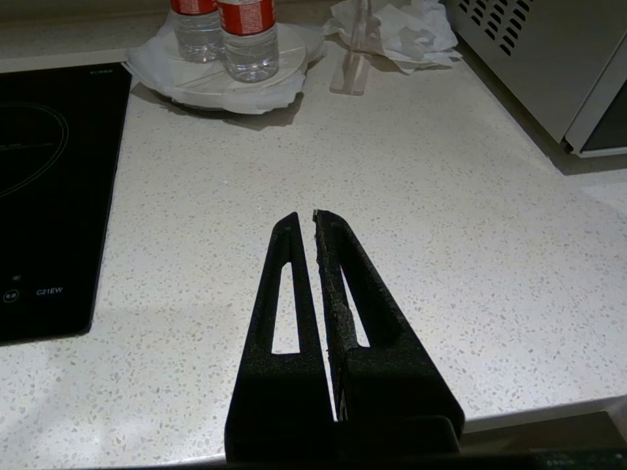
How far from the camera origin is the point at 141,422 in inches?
10.96

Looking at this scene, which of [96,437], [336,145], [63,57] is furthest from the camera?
[63,57]

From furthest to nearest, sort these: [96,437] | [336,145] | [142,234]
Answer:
1. [336,145]
2. [142,234]
3. [96,437]

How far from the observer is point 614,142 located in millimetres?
435

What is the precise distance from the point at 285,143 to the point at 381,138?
0.109 meters

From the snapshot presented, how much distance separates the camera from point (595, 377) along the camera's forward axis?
0.320 metres

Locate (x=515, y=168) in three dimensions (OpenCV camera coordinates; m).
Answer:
(0.214, -0.070, 0.467)

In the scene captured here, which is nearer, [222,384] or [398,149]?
[222,384]

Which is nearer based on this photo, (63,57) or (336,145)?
(336,145)

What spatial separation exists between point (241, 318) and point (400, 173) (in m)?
0.231

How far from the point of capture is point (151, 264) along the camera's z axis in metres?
0.363

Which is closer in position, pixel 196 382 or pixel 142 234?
pixel 196 382

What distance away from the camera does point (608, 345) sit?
338 millimetres

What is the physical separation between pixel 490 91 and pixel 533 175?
158 mm

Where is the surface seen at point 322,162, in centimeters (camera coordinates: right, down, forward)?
(0.8, -7.8, 46.0)

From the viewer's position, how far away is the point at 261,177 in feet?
1.446

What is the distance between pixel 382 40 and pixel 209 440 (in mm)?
515

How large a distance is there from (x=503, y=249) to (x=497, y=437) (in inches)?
6.18

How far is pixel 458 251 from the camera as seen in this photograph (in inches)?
15.32

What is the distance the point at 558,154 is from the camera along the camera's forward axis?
48.6cm

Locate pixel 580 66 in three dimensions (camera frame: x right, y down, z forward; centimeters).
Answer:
(25.4, -16.1, 42.3)

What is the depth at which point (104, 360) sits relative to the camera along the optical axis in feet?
0.998

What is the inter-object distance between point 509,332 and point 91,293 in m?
0.337
